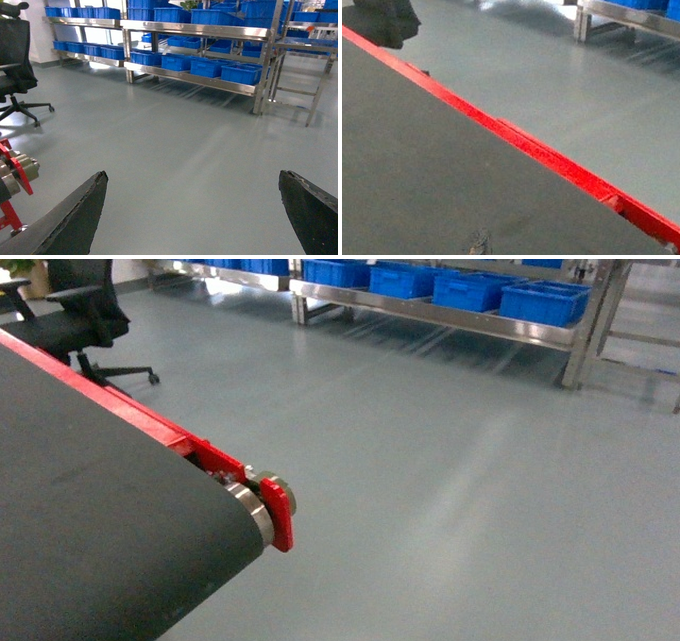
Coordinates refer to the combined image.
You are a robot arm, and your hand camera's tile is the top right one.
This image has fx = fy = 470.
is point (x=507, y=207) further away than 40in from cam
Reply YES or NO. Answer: NO
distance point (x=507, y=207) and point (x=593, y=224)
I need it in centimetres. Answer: approx. 9.4cm
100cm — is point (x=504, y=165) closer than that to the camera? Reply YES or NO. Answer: YES
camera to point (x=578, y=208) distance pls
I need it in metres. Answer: approx. 0.508m
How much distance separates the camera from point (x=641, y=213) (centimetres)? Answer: approx. 51.6cm
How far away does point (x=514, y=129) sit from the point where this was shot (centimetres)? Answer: approx. 67.3cm
